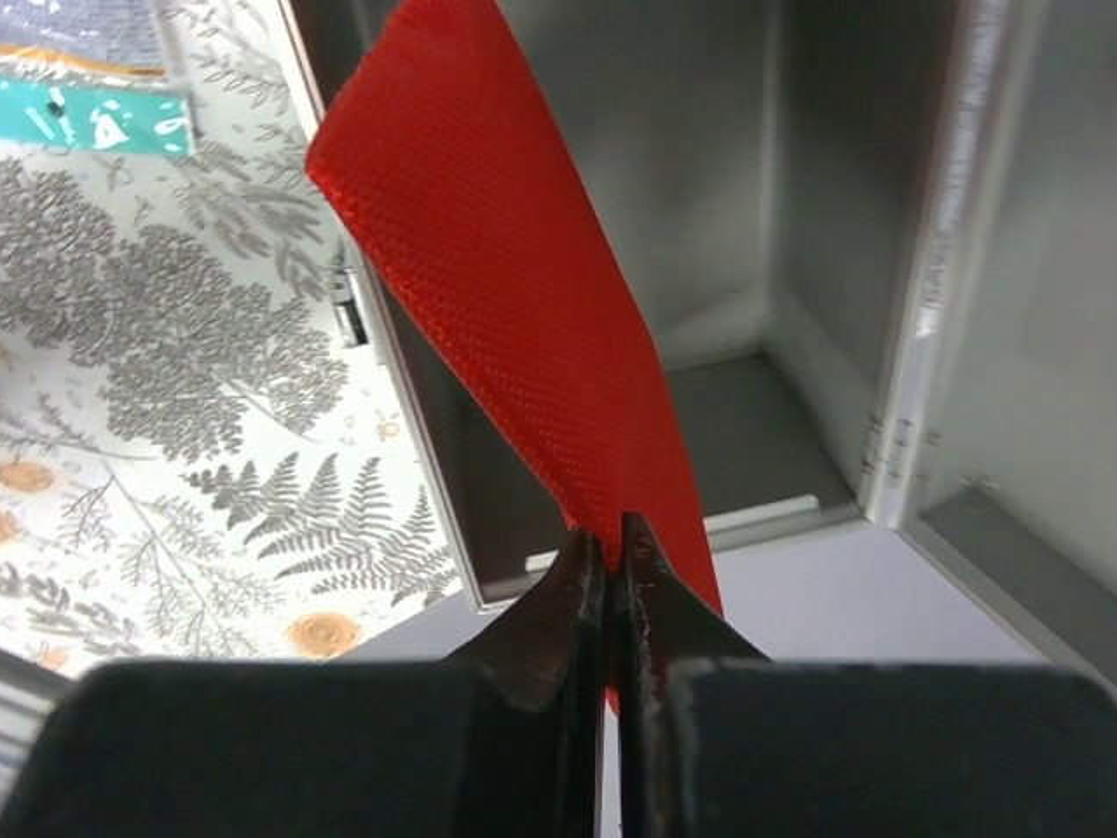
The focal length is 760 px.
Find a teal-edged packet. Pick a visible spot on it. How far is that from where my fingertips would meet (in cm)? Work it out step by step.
Where the fingertips would meet: pixel (612, 520), depth ≈ 14.9 cm
Teal-edged packet: pixel (77, 117), depth ≈ 24.8 cm
Ahead = object depth − fingertip depth = 24.8 − 14.9 = 9.9 cm
Right of the fingertips ≈ -17.8 cm
Down from the fingertips ≈ -12.1 cm
Distance = √(ahead² + right² + down²) = √(9.9² + (-17.8)² + (-12.1)²) = 23.7 cm
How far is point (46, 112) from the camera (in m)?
0.245
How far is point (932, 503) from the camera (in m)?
0.291
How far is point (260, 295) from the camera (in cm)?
30.7
